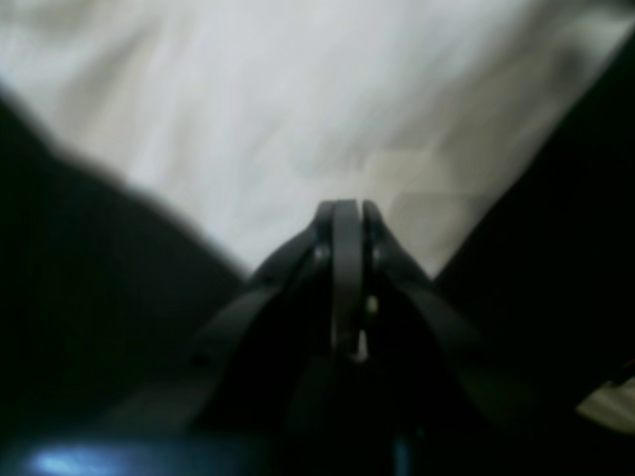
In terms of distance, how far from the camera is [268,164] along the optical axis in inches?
6.66

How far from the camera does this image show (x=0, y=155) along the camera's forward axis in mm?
215

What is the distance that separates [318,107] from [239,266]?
0.083 meters

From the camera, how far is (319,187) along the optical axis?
0.163 metres

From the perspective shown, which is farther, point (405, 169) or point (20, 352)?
point (20, 352)

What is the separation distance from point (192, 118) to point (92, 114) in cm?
5.9

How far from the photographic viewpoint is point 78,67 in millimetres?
194

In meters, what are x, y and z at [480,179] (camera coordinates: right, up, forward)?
(0.067, 0.024, 0.143)

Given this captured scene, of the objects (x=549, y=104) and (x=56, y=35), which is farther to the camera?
(x=56, y=35)

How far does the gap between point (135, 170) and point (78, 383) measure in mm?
130

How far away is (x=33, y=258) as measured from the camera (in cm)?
21.6

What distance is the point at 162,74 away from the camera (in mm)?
181

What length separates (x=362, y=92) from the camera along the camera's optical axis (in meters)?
0.154

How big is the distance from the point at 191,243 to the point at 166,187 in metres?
0.031

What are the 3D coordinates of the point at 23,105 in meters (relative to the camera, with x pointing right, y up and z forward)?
(-0.160, 0.072, 0.207)

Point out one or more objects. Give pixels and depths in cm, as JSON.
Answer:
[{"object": "T-shirt", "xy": [284, 112], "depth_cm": 16.5}]

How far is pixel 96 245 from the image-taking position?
0.661 feet
